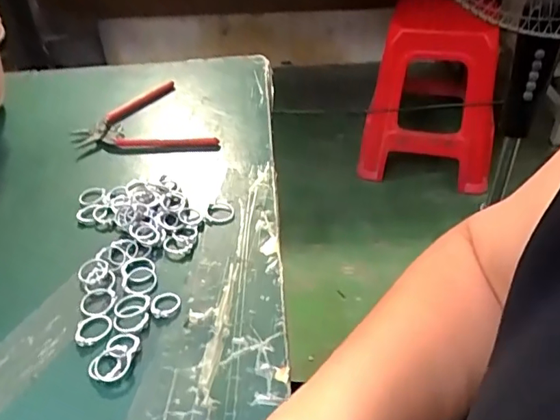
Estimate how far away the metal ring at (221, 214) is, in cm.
43.6
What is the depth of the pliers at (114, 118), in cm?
54.1
